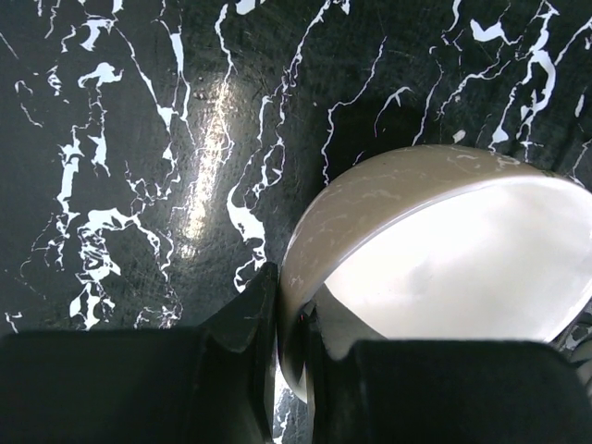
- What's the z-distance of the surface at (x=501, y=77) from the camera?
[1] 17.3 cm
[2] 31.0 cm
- [1] 17.3 cm
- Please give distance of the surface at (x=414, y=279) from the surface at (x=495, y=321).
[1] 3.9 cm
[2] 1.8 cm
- [1] 3.9 cm
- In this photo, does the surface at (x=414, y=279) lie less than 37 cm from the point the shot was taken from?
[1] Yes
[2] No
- [1] Yes
